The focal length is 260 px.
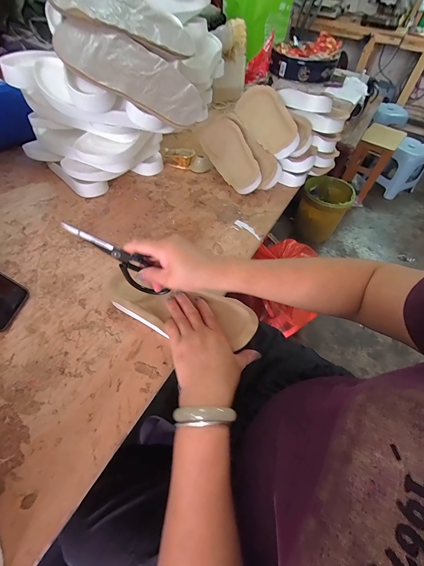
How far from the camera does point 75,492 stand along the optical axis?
0.284 metres

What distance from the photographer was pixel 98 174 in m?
0.564

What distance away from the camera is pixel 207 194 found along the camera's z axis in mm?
635

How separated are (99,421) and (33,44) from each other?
81.7 cm

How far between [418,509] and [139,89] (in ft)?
1.913

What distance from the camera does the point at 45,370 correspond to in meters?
0.360

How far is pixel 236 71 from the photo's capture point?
2.993ft

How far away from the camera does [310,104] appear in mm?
587

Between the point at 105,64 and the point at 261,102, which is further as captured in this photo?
the point at 261,102

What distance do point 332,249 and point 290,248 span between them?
0.482 meters

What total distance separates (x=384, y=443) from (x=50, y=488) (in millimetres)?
335

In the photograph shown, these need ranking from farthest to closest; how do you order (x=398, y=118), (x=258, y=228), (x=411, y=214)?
(x=398, y=118) → (x=411, y=214) → (x=258, y=228)

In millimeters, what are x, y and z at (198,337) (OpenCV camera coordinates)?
(-17, 73, 347)

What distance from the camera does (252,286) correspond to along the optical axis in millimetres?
362

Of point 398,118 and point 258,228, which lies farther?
point 398,118

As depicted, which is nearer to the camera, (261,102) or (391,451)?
(391,451)

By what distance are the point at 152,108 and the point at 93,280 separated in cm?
30.6

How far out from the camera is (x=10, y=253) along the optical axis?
18.90 inches

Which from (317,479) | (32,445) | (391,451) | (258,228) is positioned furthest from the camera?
(258,228)

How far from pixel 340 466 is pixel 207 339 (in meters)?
0.192

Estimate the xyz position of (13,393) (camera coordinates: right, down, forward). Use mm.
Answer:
(-260, 145, 340)

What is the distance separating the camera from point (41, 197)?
58.6cm

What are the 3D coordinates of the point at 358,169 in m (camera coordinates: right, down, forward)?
(1.036, -0.805, 1.843)
